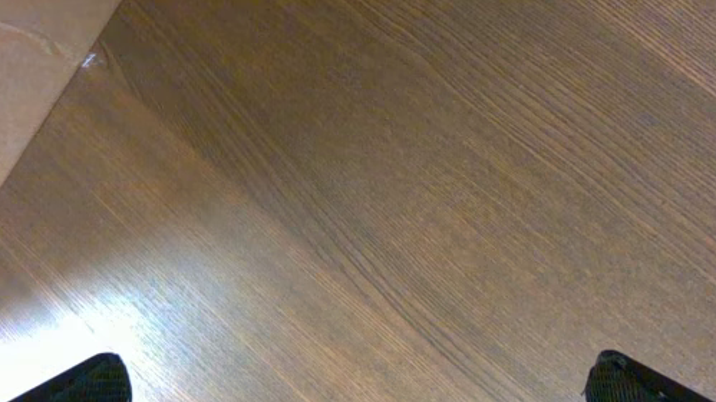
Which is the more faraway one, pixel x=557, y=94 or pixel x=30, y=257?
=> pixel x=30, y=257
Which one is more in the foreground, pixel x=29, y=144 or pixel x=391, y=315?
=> pixel x=391, y=315
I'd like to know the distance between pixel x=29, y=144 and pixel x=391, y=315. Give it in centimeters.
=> 38.6
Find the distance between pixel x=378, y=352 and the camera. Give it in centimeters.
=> 37.3
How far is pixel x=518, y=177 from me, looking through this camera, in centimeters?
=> 35.0
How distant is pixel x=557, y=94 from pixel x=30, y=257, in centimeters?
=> 50.0
